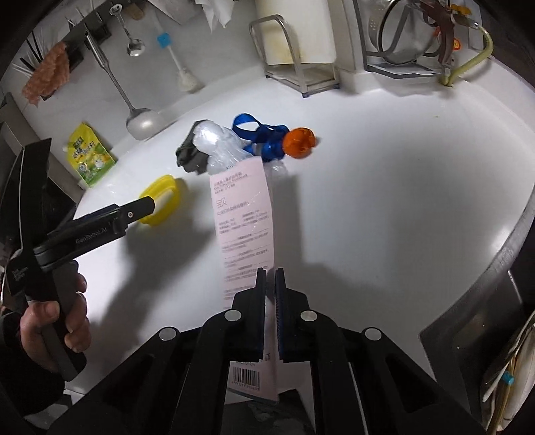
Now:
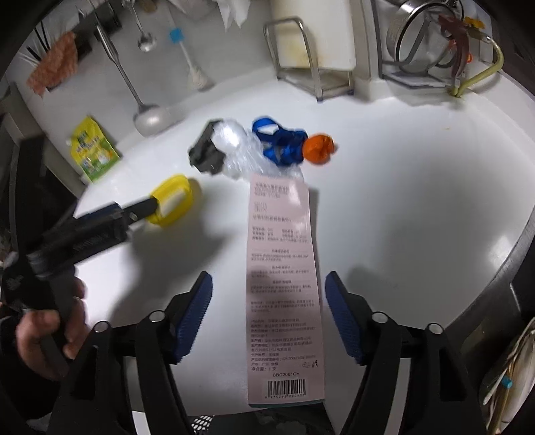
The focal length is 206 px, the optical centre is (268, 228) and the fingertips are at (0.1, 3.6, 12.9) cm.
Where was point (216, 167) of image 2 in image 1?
[202, 166]
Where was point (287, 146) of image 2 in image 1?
[267, 142]
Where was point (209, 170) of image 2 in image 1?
[196, 170]
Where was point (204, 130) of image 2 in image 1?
[190, 131]
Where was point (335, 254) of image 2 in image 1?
[320, 246]
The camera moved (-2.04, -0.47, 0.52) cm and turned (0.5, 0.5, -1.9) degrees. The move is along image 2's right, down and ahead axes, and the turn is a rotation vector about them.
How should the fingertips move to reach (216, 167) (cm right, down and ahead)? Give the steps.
Match in image 1: (202, 166)
Lens distortion: too large to triangulate
Depth by eye ≈ 25.7 cm
Right of the camera ≈ -6.8 cm
Down from the camera ≈ -8.1 cm
From the fingertips = (right, down, depth) - fingertips = (-6.8, -8.1, 25.7) - (0.1, 3.6, 12.9) = (-6.9, -11.7, 12.8) cm
If I closed now, would that point be between the fingertips? no
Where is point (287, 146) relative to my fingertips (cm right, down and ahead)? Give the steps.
Match in image 1: (267, 142)
Lens distortion: too large to triangulate
Depth by eye ≈ 21.6 cm
Right of the camera ≈ 2.1 cm
Down from the camera ≈ -9.1 cm
From the fingertips = (right, down, depth) - fingertips = (2.1, -9.1, 21.6) - (0.1, 3.6, 12.9) = (2.0, -12.7, 8.7) cm
If I closed now, would that point be between the fingertips? no
